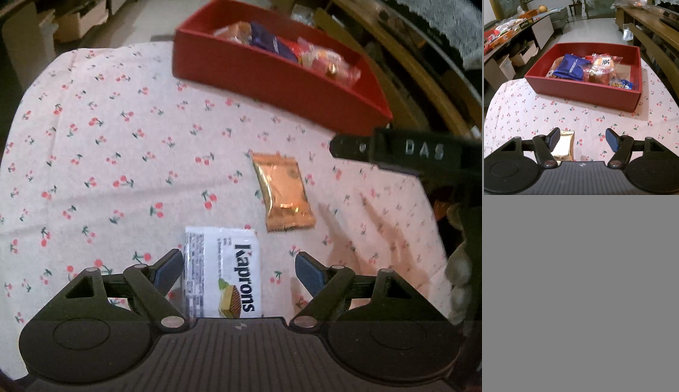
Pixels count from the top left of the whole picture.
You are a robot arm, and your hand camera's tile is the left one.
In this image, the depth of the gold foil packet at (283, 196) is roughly twenty-one centimetres.
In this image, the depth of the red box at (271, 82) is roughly twenty-three centimetres.
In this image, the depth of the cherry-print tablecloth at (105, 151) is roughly eighteen centimetres.
